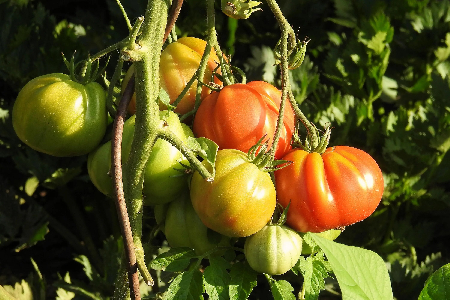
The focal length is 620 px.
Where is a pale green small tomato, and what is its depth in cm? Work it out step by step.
Pixel: (187, 228)
Opposite edges: (158, 205), (210, 249)
Apparent span = sqrt((210 - 158)**2 + (249 - 205)**2) = 68 px
True span ~ 5.6 cm
Depth = focal length * true span / apparent span = 620 * 5.6 / 68 = 51.1 cm
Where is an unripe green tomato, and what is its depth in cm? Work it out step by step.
Pixel: (155, 162)
Opposite edges: (89, 171), (186, 160)
Apparent span = sqrt((186 - 89)**2 + (171 - 160)**2) = 98 px
True span ~ 7.8 cm
Depth = focal length * true span / apparent span = 620 * 7.8 / 98 = 49.3 cm
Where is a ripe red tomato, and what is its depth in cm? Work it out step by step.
Pixel: (329, 188)
Opposite edges: (277, 196), (382, 180)
Apparent span = sqrt((382 - 277)**2 + (196 - 180)**2) = 106 px
True span ~ 8.6 cm
Depth = focal length * true span / apparent span = 620 * 8.6 / 106 = 50.3 cm
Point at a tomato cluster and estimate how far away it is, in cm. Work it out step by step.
Pixel: (236, 161)
Opposite edges: (20, 94), (371, 212)
Apparent span = sqrt((371 - 20)**2 + (212 - 94)**2) = 370 px
True span ~ 30.1 cm
Depth = focal length * true span / apparent span = 620 * 30.1 / 370 = 50.4 cm
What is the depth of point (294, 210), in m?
0.50
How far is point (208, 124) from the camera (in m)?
0.51
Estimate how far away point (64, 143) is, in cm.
51.1
